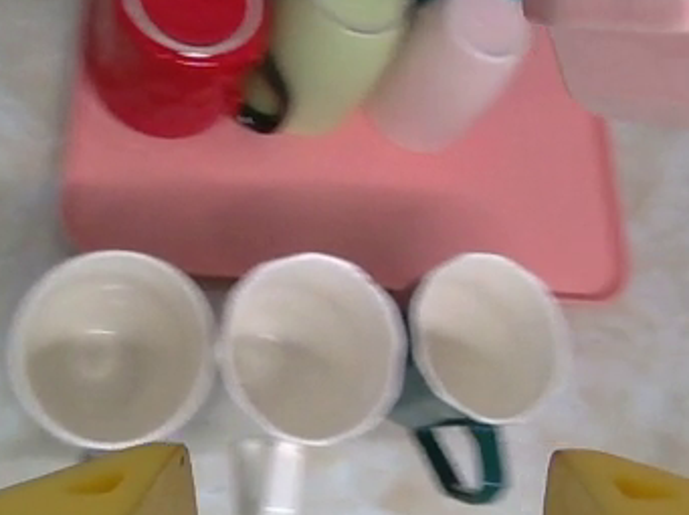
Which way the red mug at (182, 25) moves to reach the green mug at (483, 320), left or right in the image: right.
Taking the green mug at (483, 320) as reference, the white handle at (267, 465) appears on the left side in the photo.
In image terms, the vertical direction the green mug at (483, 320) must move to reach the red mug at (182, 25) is up.
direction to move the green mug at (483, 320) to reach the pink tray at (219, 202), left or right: left
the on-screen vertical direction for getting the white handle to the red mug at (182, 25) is up
